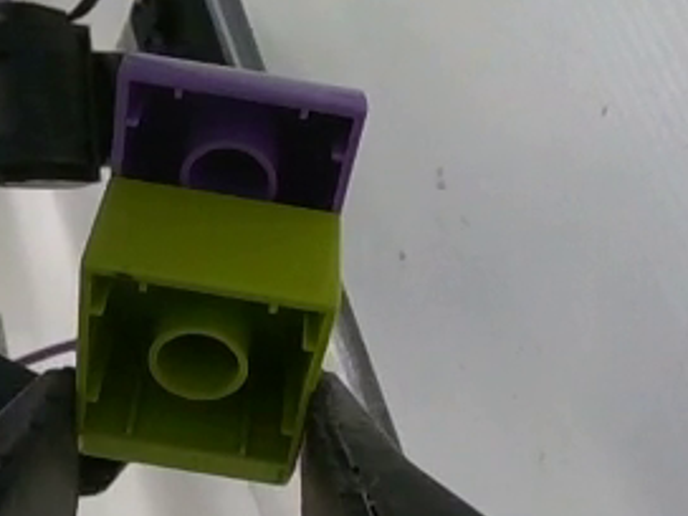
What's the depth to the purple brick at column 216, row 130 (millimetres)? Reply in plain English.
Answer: Roughly 131 millimetres.
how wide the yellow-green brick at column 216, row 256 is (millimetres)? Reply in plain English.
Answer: 31 millimetres or so.
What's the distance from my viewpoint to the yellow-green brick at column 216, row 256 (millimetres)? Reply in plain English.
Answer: I'd say 123 millimetres.
